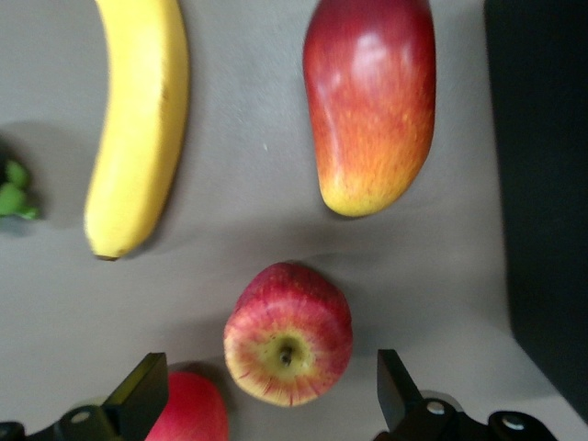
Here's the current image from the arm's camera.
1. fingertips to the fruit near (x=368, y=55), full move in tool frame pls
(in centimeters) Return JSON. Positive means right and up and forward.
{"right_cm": 4.0, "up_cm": 13.3, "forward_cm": -0.5}
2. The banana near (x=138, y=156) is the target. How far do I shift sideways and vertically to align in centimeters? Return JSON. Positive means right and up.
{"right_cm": -7.0, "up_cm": 9.5}
